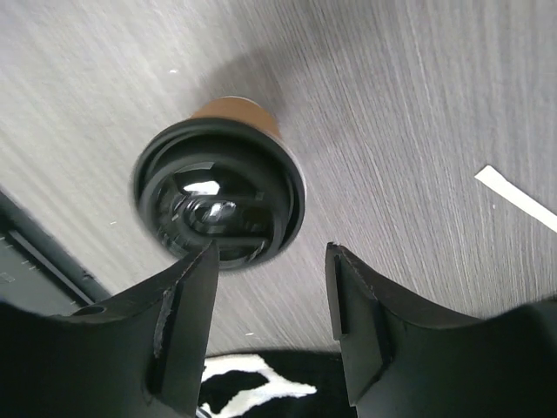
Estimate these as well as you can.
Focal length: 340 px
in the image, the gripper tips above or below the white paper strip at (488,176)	below
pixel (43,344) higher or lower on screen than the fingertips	lower
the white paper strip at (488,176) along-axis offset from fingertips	122 mm
